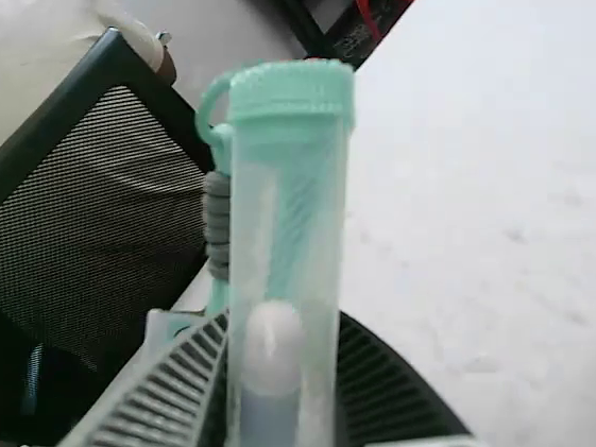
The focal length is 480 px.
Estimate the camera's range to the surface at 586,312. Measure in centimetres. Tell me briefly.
The distance from the camera to the surface at 586,312 is 18.4 cm.
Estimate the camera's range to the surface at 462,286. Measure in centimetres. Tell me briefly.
The distance from the camera to the surface at 462,286 is 22.1 cm.
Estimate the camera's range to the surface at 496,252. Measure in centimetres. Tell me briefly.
The distance from the camera to the surface at 496,252 is 21.9 cm.
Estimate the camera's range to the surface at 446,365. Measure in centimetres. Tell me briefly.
The distance from the camera to the surface at 446,365 is 20.8 cm.
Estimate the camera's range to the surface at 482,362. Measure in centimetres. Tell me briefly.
The distance from the camera to the surface at 482,362 is 19.9 cm.
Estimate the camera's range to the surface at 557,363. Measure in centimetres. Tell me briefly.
The distance from the camera to the surface at 557,363 is 18.2 cm.
